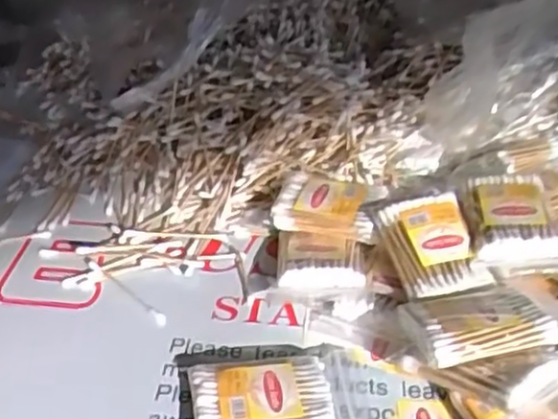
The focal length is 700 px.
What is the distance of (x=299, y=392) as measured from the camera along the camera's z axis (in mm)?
385

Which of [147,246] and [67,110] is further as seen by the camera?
[67,110]

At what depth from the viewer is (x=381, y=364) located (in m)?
0.425

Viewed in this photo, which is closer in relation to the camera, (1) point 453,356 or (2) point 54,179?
(1) point 453,356

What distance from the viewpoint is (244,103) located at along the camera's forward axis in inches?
22.68

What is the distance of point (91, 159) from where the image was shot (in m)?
0.585

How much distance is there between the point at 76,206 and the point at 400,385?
284 mm

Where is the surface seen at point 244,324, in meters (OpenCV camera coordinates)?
(-0.022, 0.073, 0.450)

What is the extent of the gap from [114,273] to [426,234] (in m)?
0.212

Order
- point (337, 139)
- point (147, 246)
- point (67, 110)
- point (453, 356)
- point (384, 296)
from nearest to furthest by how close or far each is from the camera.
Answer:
1. point (453, 356)
2. point (384, 296)
3. point (147, 246)
4. point (337, 139)
5. point (67, 110)

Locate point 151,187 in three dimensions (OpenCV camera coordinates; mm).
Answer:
(-99, -17, 552)

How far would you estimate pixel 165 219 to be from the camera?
20.77 inches

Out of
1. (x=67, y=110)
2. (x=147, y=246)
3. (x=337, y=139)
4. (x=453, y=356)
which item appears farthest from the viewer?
(x=67, y=110)

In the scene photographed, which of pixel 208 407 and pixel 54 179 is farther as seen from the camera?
pixel 54 179

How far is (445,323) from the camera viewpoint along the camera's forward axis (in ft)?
1.285

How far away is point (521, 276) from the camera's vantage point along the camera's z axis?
0.441 m

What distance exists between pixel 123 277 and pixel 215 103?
0.578 ft

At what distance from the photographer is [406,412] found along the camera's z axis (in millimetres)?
396

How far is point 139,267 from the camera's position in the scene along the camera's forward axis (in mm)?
489

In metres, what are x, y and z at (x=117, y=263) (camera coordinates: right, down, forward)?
(-0.112, 0.037, 0.490)

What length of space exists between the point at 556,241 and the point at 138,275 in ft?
0.905

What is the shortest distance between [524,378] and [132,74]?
1.474ft

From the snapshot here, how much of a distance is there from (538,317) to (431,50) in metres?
0.313
